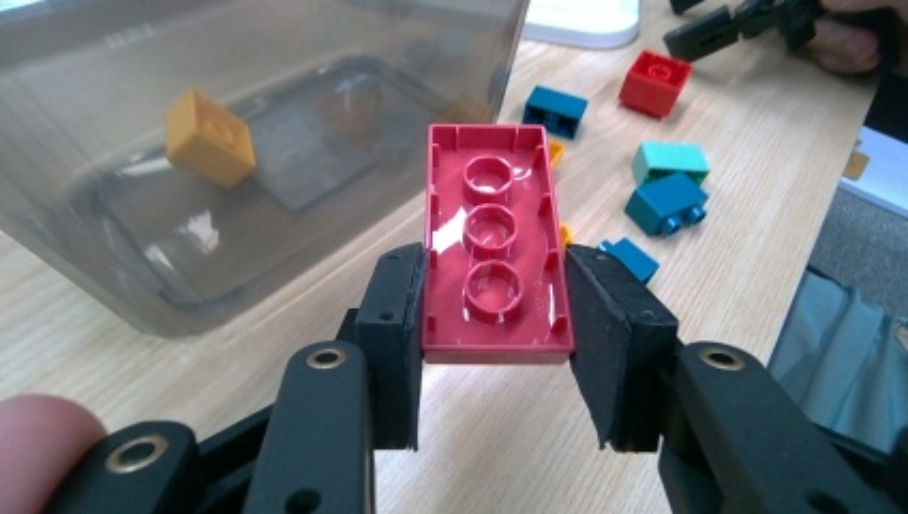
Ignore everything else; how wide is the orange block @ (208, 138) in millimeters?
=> About 19 millimeters.
